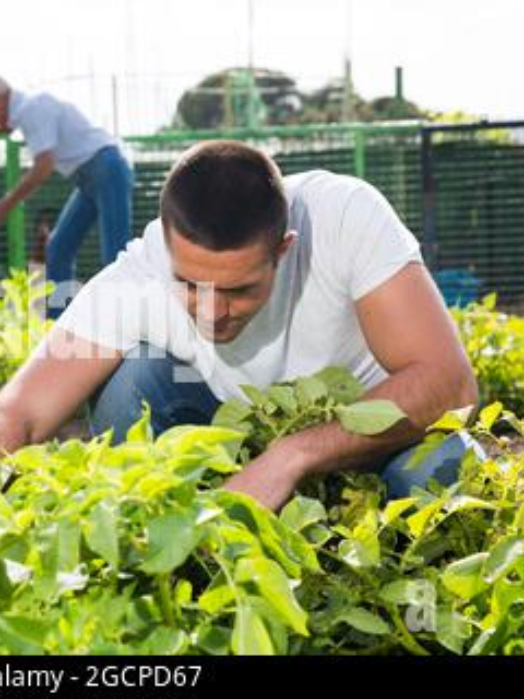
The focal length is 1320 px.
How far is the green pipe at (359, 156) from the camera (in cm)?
878.9
